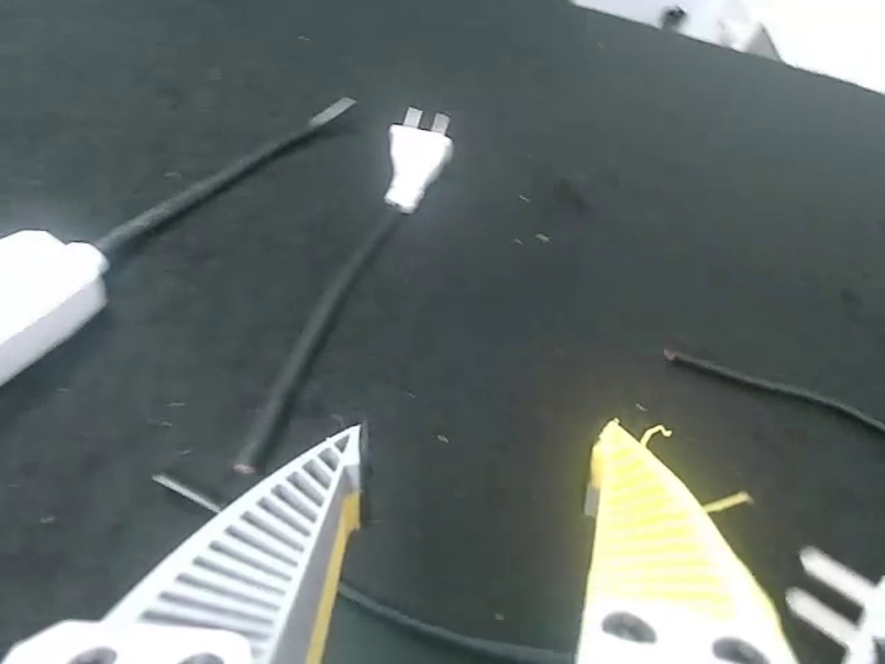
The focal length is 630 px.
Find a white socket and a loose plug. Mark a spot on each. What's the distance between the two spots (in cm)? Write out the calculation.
White socket: at (35, 296), depth ≈ 19.4 cm
Loose plug: at (416, 154), depth ≈ 28.7 cm
Gap across the image ≈ 13.5 cm
Depth gap = 28.7 − 19.4 = 9.3 cm
Straight-line distance = √(gap across the image² + depth gap²) = √(13.5² + 9.3²) = 16.4 cm
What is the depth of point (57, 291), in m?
0.197
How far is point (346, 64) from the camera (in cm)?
31.6
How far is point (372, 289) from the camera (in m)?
0.242
